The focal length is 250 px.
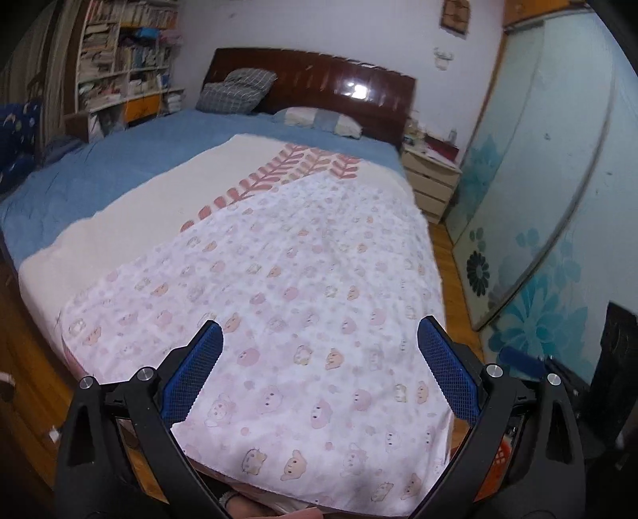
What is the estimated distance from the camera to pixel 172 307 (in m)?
0.322

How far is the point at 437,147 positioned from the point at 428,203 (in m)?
0.468

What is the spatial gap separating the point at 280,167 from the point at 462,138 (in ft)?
5.783

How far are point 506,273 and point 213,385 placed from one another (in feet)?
4.148

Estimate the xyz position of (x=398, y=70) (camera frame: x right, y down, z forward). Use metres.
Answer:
(0.645, -1.500, 1.488)

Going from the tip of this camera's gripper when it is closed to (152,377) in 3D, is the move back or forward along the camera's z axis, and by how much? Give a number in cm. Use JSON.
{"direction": "back", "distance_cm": 6.9}

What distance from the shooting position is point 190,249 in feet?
1.427

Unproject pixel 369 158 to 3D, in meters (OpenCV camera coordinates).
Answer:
(0.267, -0.519, 1.212)

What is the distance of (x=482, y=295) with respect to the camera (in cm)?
109.8

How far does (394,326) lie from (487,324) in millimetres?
1010

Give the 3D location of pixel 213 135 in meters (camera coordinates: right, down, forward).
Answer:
(-0.556, -0.636, 1.089)

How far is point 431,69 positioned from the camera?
1.407m

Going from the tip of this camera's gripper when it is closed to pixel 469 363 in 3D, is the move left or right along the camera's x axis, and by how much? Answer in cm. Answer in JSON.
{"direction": "right", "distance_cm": 5.5}

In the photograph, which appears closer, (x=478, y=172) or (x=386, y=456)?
(x=386, y=456)

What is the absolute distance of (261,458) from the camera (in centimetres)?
17.5

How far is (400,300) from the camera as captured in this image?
42.6cm

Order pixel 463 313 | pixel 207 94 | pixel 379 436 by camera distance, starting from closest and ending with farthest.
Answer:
1. pixel 379 436
2. pixel 463 313
3. pixel 207 94

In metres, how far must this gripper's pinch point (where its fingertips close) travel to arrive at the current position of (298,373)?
0.179

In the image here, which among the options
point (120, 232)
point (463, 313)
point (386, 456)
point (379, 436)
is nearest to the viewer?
point (386, 456)

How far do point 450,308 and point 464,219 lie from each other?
0.756m

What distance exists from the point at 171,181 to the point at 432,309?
791mm

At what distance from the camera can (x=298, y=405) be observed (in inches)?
9.30

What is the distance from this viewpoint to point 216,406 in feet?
0.689

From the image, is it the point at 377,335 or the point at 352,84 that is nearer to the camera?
the point at 377,335

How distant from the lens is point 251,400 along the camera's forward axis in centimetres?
22.8

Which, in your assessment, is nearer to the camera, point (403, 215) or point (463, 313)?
point (403, 215)

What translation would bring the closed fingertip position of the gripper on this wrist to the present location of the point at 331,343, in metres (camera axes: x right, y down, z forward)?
(0.017, 0.085, 0.193)
